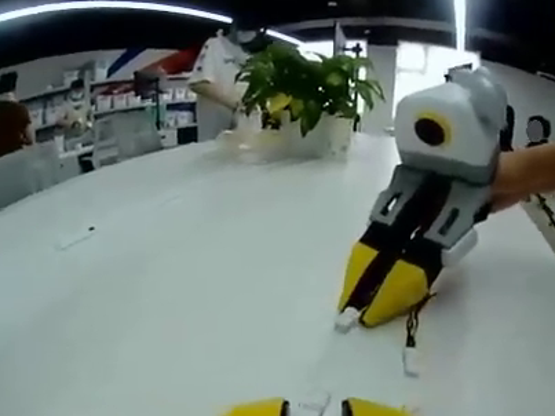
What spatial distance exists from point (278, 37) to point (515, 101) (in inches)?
189.62

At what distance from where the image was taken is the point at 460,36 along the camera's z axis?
3.40 metres

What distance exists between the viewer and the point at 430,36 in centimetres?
422.1

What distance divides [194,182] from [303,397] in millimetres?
488

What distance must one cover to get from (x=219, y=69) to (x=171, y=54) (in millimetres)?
4776

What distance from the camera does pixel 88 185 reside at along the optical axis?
2.105 ft

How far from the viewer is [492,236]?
315 mm

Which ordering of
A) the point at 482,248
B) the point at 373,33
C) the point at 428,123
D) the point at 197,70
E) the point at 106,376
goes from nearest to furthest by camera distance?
the point at 106,376 → the point at 428,123 → the point at 482,248 → the point at 197,70 → the point at 373,33

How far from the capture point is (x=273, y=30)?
530.7 cm

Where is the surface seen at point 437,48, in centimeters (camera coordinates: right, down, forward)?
(283.3, -325.2, 437.9)

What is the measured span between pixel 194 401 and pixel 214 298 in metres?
0.09

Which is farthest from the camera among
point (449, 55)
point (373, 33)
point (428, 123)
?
point (373, 33)

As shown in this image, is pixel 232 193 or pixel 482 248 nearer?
pixel 482 248

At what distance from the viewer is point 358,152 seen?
0.94 metres

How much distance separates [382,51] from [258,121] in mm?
5529

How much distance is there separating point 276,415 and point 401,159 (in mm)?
208

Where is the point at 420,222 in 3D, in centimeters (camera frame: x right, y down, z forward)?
(11.1, 0.8, 20.8)

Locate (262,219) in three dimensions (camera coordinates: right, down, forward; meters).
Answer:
(-0.019, 0.014, 0.356)

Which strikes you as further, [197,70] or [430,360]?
[197,70]

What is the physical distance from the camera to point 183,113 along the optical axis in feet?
17.97

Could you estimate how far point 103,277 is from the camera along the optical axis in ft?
0.77

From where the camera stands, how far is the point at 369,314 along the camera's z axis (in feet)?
0.54
